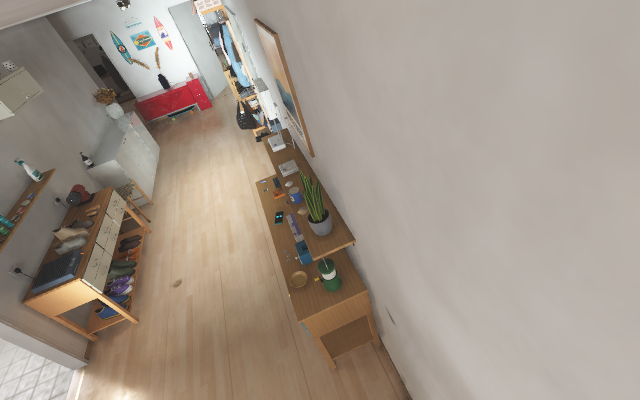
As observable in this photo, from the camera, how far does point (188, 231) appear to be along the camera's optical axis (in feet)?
12.852

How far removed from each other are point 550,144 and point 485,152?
8.6cm

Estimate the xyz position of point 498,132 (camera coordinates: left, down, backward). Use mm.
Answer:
(-192, -73, -322)

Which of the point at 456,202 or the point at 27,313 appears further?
the point at 27,313

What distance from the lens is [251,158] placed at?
489.2 cm

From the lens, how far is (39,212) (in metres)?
3.034

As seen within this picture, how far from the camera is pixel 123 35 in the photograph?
610.2 cm

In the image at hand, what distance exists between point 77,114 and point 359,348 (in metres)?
5.042

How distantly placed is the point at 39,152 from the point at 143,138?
6.816 feet

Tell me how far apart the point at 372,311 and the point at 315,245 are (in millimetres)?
735

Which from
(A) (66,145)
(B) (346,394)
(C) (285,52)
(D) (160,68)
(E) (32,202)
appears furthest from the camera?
(D) (160,68)

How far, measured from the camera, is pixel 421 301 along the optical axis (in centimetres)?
85.8

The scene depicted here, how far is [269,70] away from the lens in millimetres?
2100

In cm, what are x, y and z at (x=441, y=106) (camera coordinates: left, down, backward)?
(-16.2, -12.5, -39.9)

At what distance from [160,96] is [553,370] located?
769.5cm

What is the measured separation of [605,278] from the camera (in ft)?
0.892

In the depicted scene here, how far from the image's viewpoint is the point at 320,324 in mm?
1838

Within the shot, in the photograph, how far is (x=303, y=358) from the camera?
7.884 feet

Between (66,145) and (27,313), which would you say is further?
(66,145)

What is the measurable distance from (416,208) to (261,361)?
2367 mm

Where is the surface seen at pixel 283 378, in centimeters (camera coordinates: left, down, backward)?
(28.4, 139.0, -233.0)

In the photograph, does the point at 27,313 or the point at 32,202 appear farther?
the point at 32,202

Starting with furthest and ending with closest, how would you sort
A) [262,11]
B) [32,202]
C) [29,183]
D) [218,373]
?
[29,183]
[32,202]
[218,373]
[262,11]
